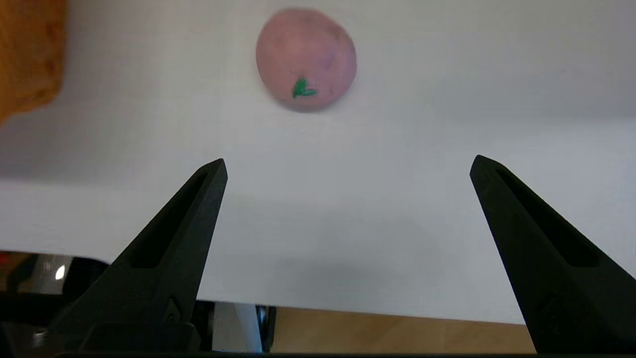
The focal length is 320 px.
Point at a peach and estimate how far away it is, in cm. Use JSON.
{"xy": [305, 60], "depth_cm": 23.0}
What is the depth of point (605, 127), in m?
0.299
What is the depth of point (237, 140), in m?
0.272
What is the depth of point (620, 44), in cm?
29.8
